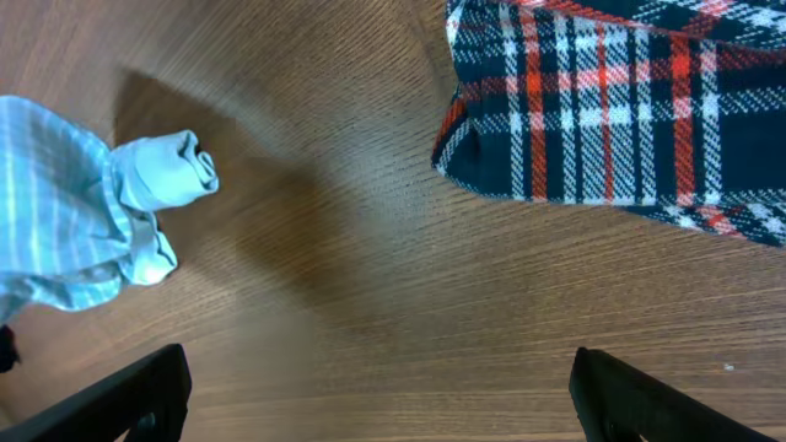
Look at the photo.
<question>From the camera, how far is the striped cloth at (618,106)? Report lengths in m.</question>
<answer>The camera is 0.116 meters from the striped cloth at (618,106).</answer>
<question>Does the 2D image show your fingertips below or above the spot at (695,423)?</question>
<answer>In the 2D image, the fingertips are above the spot at (695,423).</answer>
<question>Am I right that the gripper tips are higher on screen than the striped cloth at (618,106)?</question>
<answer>No.</answer>
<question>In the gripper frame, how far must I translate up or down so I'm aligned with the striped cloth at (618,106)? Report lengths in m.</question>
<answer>Estimate: 0.053 meters up.</answer>
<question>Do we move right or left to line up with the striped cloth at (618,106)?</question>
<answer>Right, no doubt.</answer>
